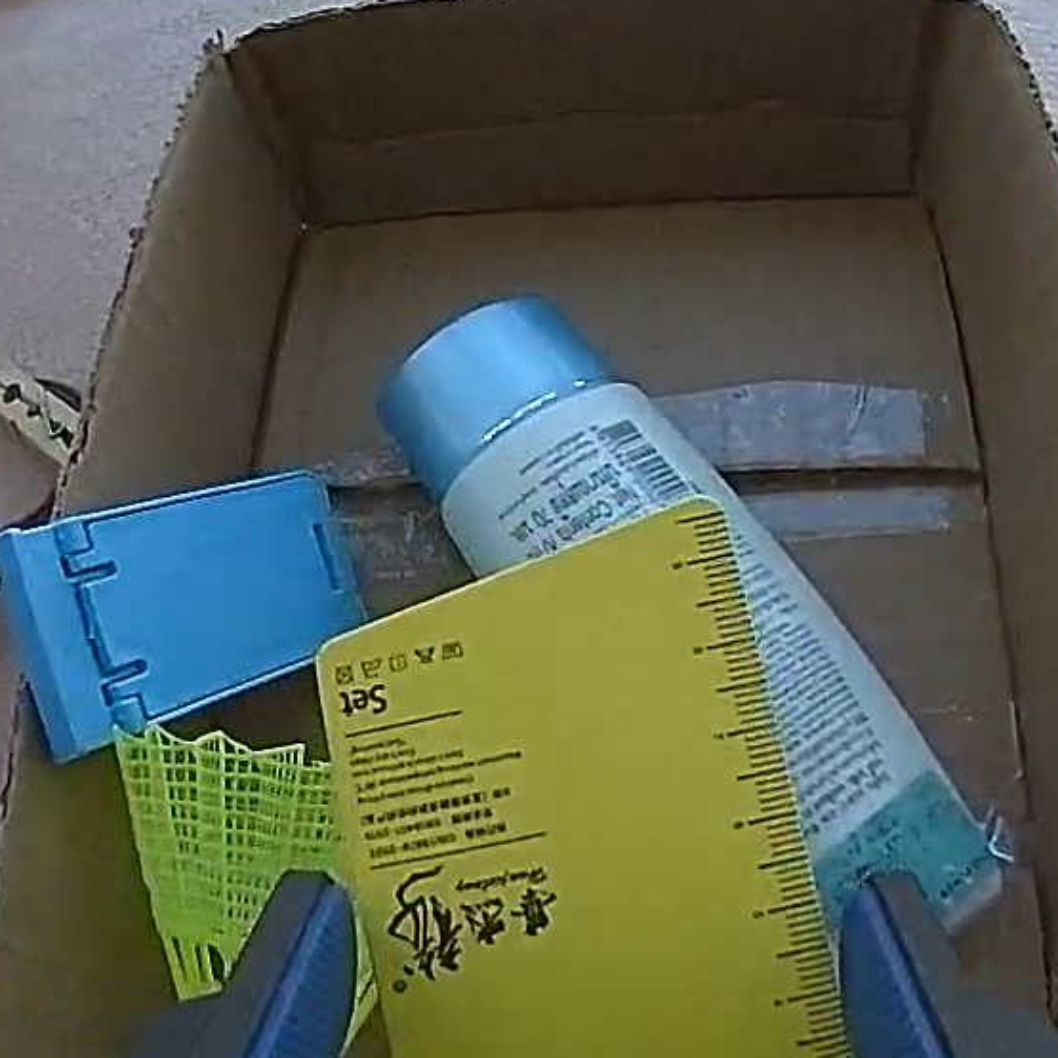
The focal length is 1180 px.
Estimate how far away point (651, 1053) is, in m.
0.118
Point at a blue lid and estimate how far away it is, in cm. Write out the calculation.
Pixel: (496, 363)
Edges: (397, 441), (569, 324)
Size in pixels = sqrt((569 - 397)^2 + (441 - 324)^2) = 208 px
Physical size ≈ 4.0 cm
Depth = focal length * physical size / size in pixels = 1180 * 4.0 / 208 = 22.7 cm
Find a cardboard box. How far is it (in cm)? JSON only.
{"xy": [793, 189], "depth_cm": 26.7}
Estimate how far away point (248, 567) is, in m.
0.208
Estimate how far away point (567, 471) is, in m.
0.204
